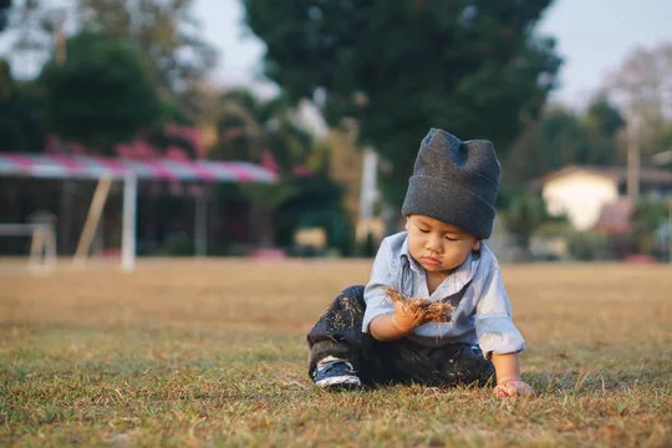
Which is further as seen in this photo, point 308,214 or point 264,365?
point 308,214

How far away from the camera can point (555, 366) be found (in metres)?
3.87

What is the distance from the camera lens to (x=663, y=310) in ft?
24.9

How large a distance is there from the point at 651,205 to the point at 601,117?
96.7ft

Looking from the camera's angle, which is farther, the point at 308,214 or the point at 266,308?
the point at 308,214

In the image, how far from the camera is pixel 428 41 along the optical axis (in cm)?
2184

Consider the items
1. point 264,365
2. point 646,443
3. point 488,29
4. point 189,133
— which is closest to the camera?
point 646,443

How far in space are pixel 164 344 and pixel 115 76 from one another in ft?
73.8

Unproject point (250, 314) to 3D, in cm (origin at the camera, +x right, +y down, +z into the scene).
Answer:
(-72, 76, 716)

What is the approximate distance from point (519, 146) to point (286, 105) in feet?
103

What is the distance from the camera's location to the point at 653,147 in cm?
5703

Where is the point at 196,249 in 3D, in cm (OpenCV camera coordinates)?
(-445, 81, 2695)

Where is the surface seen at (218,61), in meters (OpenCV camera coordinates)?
(-5.55, -7.66, 39.96)

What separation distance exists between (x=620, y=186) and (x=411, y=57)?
27.6m

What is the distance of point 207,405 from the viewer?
2661mm

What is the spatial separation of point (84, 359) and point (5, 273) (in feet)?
40.4

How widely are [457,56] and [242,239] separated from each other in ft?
37.6

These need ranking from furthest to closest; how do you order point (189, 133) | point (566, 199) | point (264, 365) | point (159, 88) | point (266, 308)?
point (566, 199), point (159, 88), point (189, 133), point (266, 308), point (264, 365)

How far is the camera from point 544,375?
11.6ft

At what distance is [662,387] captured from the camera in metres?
3.06

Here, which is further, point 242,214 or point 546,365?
point 242,214

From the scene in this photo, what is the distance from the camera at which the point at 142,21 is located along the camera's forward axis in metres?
38.3

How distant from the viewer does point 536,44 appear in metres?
22.9
